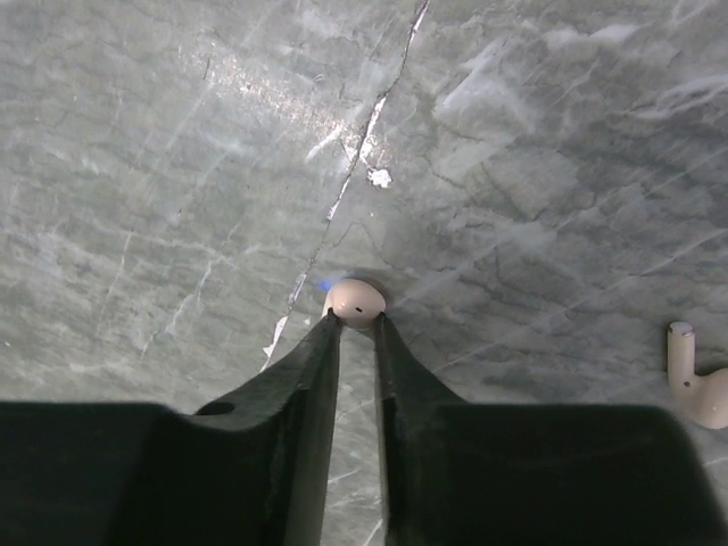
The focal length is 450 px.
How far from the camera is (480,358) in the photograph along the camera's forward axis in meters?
0.149

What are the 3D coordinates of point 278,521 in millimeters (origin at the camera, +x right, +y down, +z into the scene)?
(-15, 41, 73)

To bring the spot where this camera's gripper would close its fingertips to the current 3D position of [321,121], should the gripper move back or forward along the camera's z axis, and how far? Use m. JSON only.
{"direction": "back", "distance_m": 0.023}

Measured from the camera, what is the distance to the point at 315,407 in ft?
0.353

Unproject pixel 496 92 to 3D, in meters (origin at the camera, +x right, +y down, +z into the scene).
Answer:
(0.031, -0.044, 0.111)

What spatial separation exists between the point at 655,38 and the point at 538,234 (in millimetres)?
52

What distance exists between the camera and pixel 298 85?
123 millimetres

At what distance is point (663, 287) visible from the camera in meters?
0.122

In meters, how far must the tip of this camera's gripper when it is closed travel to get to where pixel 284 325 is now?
0.032

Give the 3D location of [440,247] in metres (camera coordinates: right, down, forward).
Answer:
(0.021, -0.007, 0.134)

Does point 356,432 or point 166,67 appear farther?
point 356,432

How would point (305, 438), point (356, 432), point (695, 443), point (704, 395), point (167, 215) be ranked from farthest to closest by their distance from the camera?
point (356, 432), point (167, 215), point (704, 395), point (305, 438), point (695, 443)

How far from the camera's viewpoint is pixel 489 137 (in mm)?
116

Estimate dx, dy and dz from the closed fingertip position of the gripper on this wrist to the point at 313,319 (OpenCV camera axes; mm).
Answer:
(-16, -1, 12)

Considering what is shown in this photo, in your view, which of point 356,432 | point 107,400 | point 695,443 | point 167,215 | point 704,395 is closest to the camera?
point 695,443

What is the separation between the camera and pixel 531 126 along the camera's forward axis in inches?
4.42

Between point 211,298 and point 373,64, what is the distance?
0.342ft

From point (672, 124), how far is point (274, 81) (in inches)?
4.00

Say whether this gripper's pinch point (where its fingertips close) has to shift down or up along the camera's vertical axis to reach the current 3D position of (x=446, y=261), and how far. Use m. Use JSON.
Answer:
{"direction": "up", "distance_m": 0.021}

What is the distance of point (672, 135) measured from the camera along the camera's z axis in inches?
4.12

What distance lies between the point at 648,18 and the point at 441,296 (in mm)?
87

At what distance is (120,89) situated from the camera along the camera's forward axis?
139mm

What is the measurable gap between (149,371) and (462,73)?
0.181 m

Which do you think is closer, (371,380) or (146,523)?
(146,523)

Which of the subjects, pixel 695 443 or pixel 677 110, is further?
pixel 677 110

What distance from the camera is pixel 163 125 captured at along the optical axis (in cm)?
14.1

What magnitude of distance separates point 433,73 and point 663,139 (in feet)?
0.189
